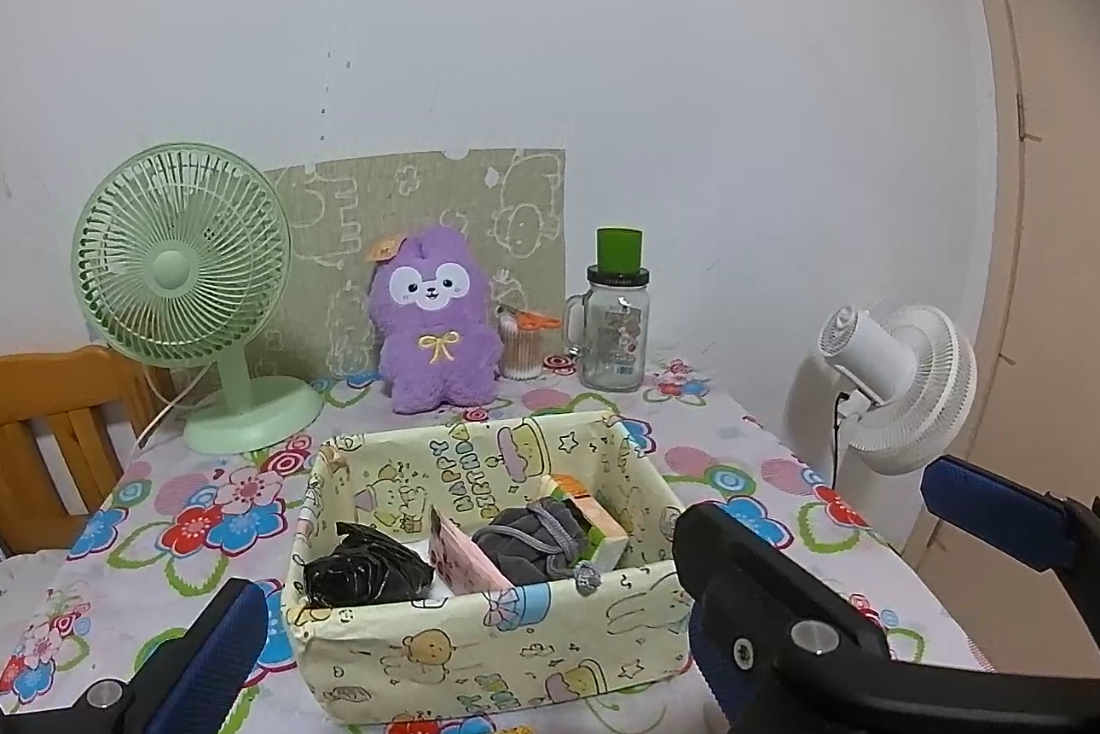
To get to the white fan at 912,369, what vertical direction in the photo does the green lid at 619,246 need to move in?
down

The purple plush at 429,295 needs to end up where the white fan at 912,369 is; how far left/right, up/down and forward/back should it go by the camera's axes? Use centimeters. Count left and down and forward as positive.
(-72.1, 5.2, 2.7)

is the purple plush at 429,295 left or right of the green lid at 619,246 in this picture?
left

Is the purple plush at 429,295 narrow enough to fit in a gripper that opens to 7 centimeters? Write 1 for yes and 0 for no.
0

